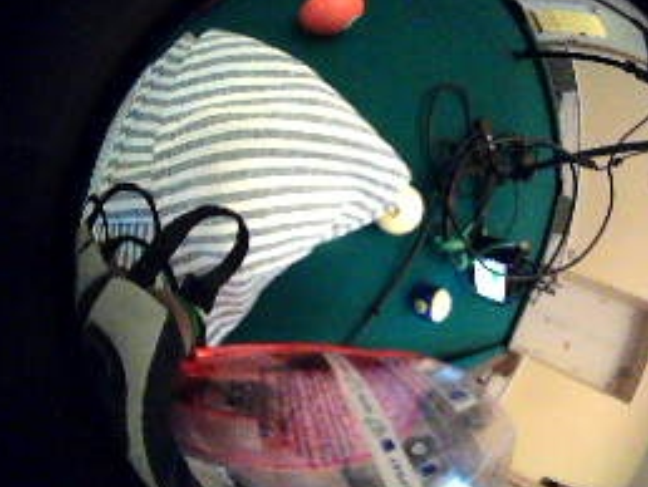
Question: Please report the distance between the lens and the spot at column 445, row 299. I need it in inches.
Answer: approximately 9.4 inches

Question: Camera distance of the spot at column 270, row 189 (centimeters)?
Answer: approximately 13.4 centimeters

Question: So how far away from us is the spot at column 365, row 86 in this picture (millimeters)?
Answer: approximately 187 millimeters

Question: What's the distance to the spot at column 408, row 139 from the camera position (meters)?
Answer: approximately 0.219 meters

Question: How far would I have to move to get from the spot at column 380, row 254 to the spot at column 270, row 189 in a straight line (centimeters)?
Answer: approximately 15.7 centimeters

